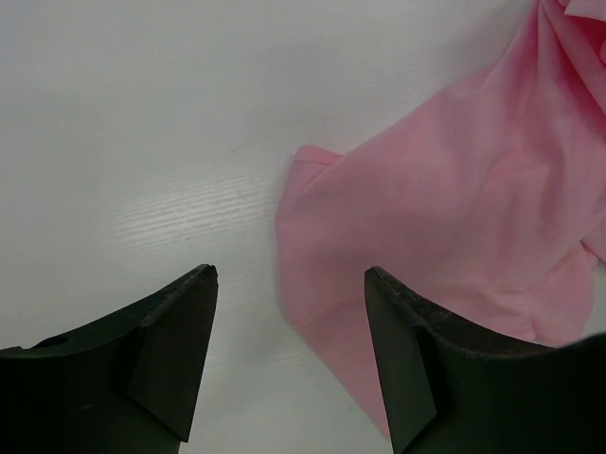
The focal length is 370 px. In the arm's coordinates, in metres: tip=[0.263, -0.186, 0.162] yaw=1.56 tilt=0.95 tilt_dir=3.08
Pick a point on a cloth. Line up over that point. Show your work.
Cloth: at (476, 199)
Going straight down, the gripper lands at: (285, 263)
Offset right in the image ≈ 0.145 m
Offset up in the image ≈ 0.049 m
Image right, in the arm's axes = (cos(yaw), sin(yaw)) = (cos(1.56), sin(1.56)) = (0.011, 1.000)
Image up, in the arm's axes = (-sin(yaw), cos(yaw)) = (-1.000, 0.011)
Move = offset right * image right + offset up * image up = 0.145 * (0.011, 1.000) + 0.049 * (-1.000, 0.011) = (-0.047, 0.146) m
New position = tip + move = (0.263, -0.186) + (-0.047, 0.146) = (0.216, -0.040) m
Length of the move = sqrt((-0.047)^2 + 0.146^2) = 0.153 m
Already lined up (within 0.02 m)? 0.153 >= 0.02, so no
